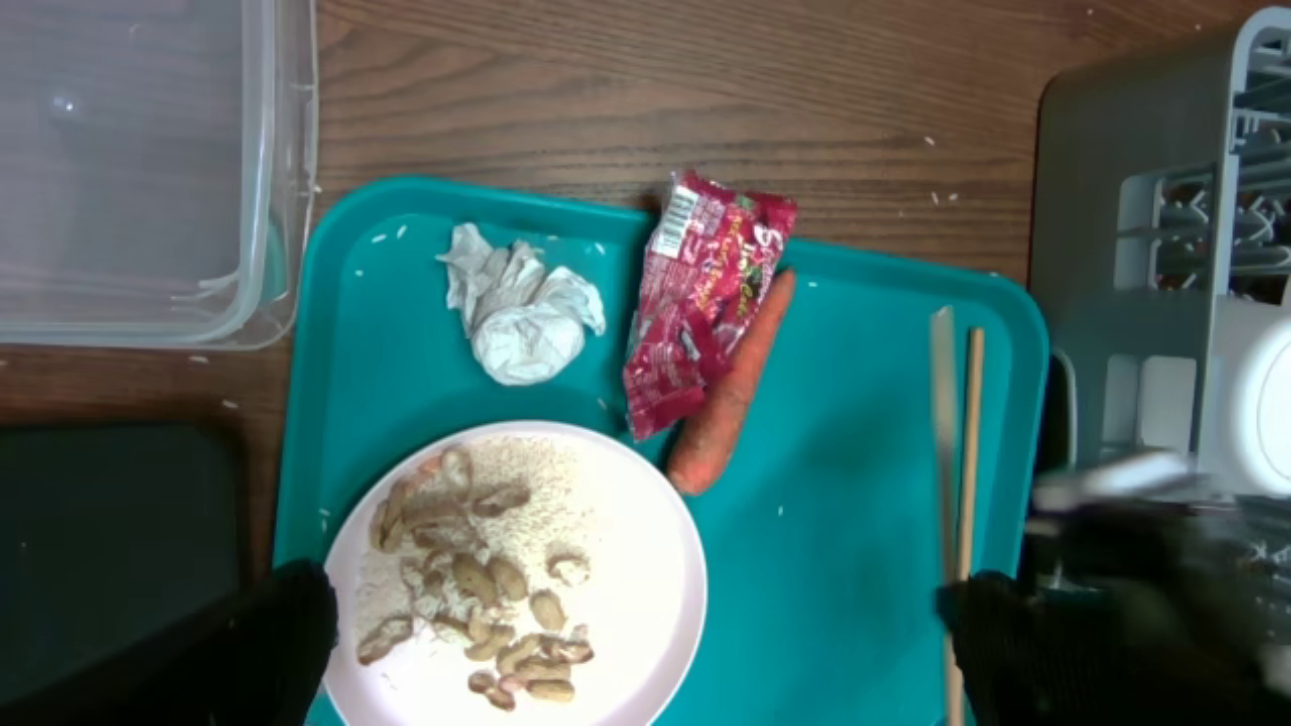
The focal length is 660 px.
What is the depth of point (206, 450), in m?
0.29
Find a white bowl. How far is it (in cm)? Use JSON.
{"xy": [396, 692], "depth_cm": 31.7}
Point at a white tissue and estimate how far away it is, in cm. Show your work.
Position in the image: (527, 309)
Endpoints: (448, 273), (577, 352)
Apparent size = sqrt((577 - 448)^2 + (352 - 273)^2) = 151 px
Real size ≈ 7.1 cm
Depth = focal length * real size / apparent size = 660 * 7.1 / 151 = 31.0 cm
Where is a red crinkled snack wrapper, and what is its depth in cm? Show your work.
Position in the image: (719, 238)
Endpoints: (638, 440), (738, 191)
Apparent size = sqrt((738 - 638)^2 + (440 - 191)^2) = 268 px
Real size ≈ 12.8 cm
Depth = focal length * real size / apparent size = 660 * 12.8 / 268 = 31.5 cm
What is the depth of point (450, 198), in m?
0.30
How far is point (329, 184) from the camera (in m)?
0.30
